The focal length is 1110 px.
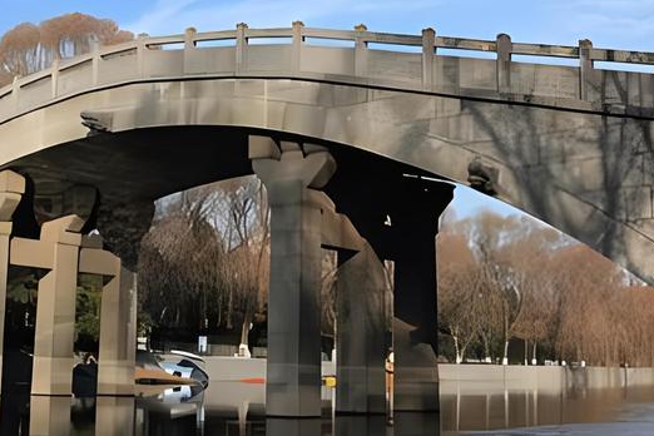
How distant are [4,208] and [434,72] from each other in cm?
1461

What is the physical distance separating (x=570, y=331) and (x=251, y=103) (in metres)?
42.1

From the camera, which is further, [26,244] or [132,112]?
[26,244]

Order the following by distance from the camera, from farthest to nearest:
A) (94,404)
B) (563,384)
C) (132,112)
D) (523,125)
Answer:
(563,384) > (94,404) > (132,112) > (523,125)

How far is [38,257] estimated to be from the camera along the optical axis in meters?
32.2

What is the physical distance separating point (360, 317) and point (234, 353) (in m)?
29.1

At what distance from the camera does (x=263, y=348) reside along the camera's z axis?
58.6 metres

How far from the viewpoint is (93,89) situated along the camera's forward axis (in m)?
27.2

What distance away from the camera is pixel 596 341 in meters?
61.8

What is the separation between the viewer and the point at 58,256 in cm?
3267

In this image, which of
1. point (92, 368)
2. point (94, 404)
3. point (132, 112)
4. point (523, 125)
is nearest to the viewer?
point (523, 125)

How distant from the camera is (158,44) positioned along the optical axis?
26.1 m

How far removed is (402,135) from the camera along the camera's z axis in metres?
22.1

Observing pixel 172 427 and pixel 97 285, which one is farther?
pixel 97 285

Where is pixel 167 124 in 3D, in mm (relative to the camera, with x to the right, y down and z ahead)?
(-3756, -2188, 25760)

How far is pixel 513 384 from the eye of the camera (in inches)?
2341

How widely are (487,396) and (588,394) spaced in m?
8.10

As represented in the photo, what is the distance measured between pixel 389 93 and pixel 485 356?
46.1 meters

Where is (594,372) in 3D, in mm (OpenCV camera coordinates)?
(14524, 8363, 63342)

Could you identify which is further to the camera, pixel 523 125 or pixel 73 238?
pixel 73 238

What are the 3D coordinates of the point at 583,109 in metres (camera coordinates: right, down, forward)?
(4.48, -1.93, 19.88)

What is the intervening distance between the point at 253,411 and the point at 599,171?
13.9 meters

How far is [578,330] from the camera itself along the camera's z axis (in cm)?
6227
